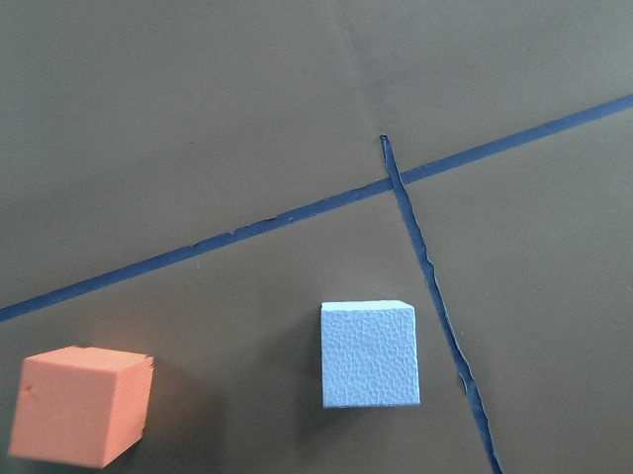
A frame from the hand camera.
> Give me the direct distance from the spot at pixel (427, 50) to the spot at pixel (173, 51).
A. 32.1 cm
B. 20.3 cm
B
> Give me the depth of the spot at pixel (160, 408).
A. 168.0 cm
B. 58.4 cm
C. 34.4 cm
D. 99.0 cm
C
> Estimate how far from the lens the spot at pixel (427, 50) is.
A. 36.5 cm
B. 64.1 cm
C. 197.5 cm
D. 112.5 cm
A
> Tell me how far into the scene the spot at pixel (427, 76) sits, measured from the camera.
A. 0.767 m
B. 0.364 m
B
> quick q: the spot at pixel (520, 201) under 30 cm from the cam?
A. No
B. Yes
A
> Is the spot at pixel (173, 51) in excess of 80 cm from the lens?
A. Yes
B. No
B
